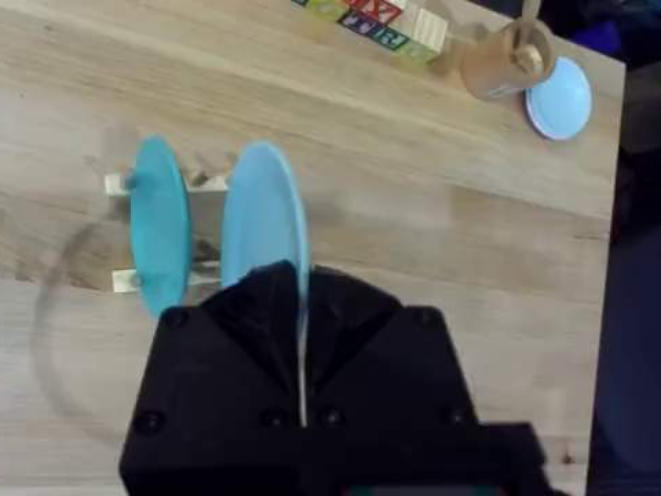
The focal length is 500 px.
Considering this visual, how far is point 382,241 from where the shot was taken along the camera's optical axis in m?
0.45

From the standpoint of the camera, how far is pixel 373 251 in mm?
442

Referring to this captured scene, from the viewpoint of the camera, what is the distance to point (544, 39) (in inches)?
17.65

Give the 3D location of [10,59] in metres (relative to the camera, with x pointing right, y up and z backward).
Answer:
(-0.218, 0.128, -0.328)

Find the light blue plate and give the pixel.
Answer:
[263,207]

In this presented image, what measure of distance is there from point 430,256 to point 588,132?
239mm

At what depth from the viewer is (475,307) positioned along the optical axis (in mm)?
487

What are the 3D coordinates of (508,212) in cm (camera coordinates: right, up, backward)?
(17.3, 3.4, -50.4)

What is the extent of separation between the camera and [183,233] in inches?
10.29

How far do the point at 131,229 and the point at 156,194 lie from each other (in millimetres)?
69

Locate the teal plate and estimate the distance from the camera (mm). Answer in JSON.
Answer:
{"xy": [159, 221], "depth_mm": 299}

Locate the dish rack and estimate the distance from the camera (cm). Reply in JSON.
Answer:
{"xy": [201, 255], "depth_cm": 37.2}

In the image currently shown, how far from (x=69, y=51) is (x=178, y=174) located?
16.5 centimetres

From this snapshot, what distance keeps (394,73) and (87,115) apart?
0.854ft

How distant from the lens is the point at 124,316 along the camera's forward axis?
35.7 centimetres

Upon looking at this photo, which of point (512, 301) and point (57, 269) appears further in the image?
point (512, 301)

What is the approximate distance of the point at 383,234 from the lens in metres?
0.45

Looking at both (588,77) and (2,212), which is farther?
(588,77)

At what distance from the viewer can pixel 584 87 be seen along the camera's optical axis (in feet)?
1.73

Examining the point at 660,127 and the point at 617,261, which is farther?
the point at 660,127
